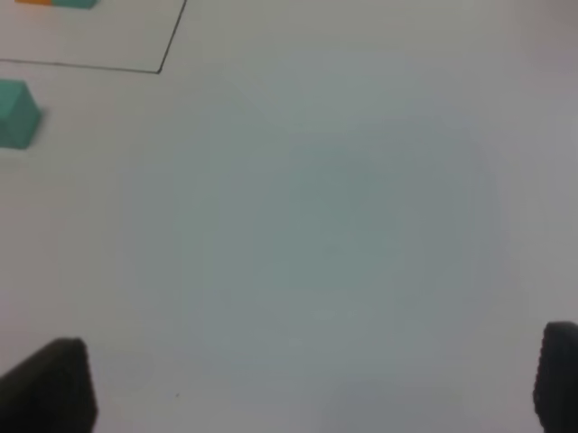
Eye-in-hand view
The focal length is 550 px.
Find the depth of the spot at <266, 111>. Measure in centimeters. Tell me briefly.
From the lens, the spot at <266, 111> is about 50.0 centimeters away.
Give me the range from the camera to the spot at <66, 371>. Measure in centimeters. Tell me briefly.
The distance between the lens and the spot at <66, 371> is 10.7 centimeters.
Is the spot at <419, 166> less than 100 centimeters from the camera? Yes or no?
yes
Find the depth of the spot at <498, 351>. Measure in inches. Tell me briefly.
The distance between the lens and the spot at <498, 351> is 14.9 inches.
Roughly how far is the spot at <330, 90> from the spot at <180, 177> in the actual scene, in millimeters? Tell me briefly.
The real-world distance between the spot at <330, 90> and the spot at <180, 177> is approximately 170 millimeters.
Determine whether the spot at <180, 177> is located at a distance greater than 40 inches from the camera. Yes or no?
no
